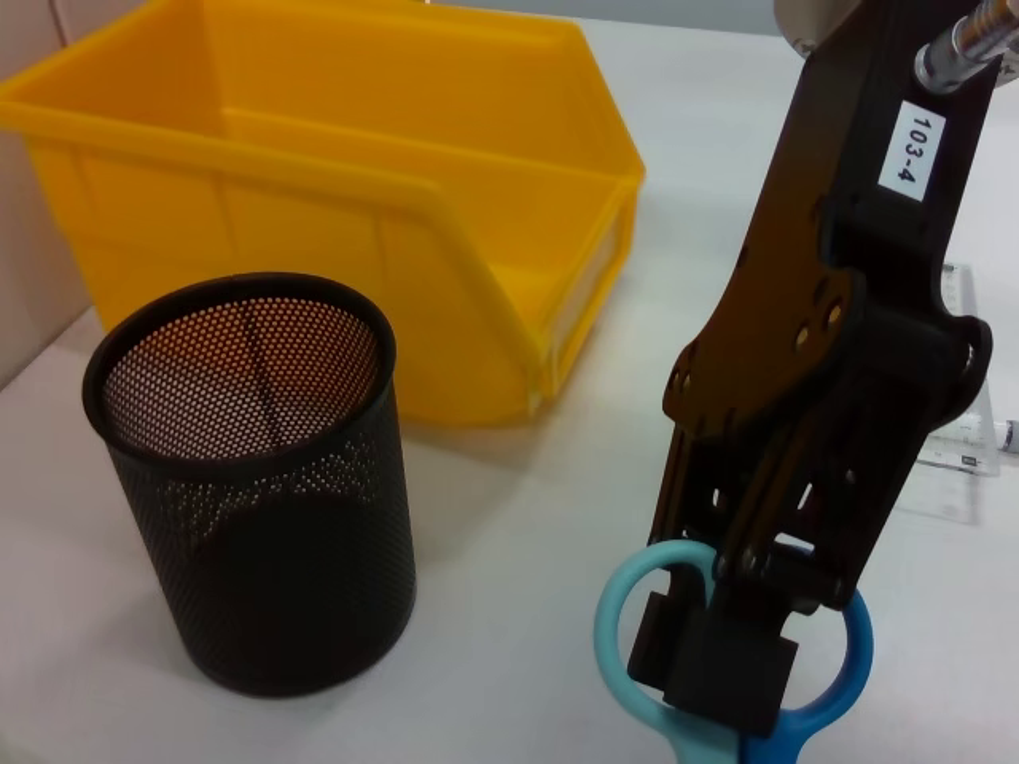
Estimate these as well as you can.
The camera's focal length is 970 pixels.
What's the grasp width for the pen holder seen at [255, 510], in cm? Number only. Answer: 7.6
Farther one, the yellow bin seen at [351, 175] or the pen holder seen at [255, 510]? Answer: yellow bin
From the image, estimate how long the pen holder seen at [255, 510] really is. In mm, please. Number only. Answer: 130
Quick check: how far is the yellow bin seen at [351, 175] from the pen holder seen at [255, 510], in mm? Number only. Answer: 118
